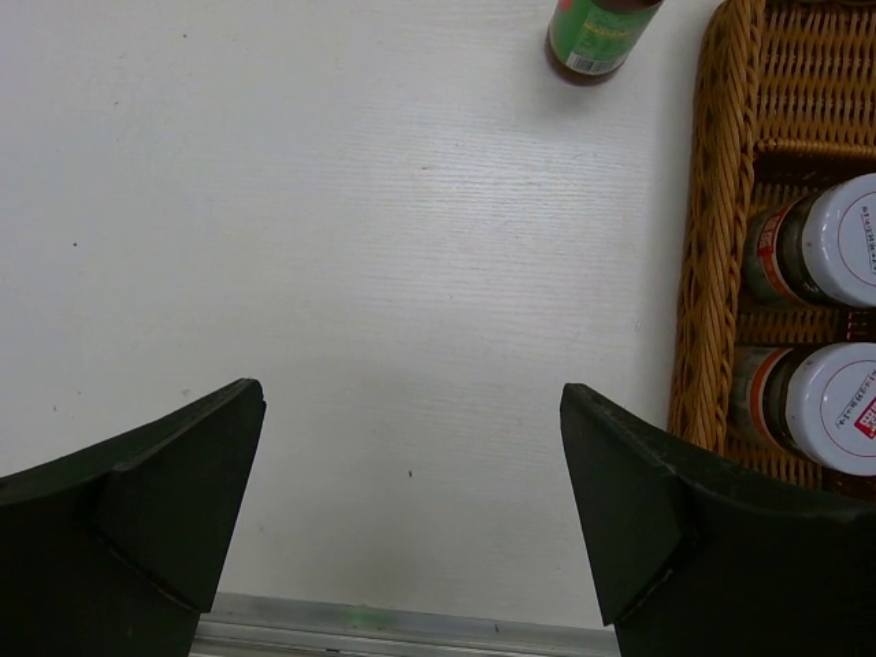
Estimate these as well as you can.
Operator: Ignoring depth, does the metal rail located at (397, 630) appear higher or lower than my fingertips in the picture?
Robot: Lower.
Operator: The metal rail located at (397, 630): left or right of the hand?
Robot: Left.
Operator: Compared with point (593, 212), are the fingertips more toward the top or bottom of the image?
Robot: Bottom.
